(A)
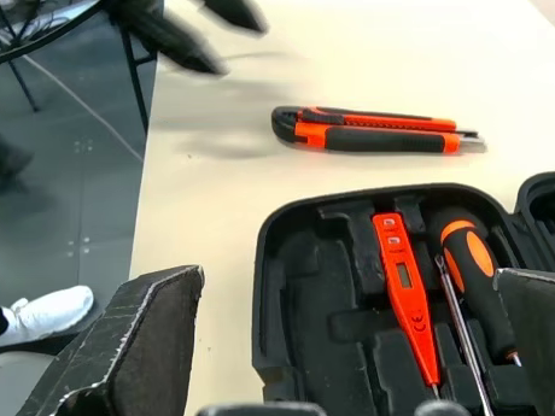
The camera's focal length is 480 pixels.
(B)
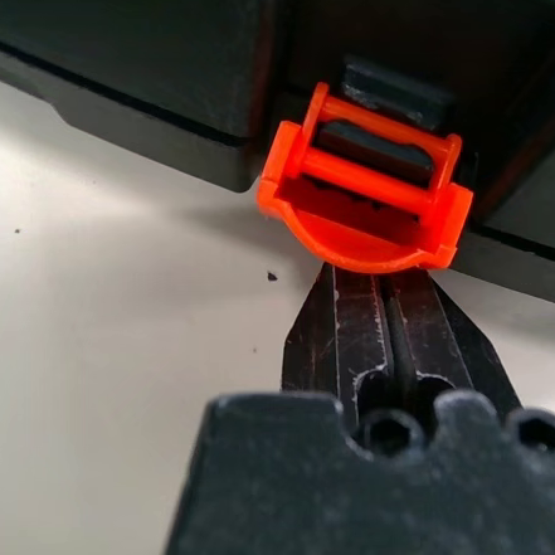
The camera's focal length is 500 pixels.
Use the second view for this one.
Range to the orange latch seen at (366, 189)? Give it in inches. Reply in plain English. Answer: The z-distance from the camera to the orange latch seen at (366, 189) is 2.7 in.
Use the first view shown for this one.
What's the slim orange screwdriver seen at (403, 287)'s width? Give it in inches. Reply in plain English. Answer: The width across the slim orange screwdriver seen at (403, 287) works out to 0.7 in.
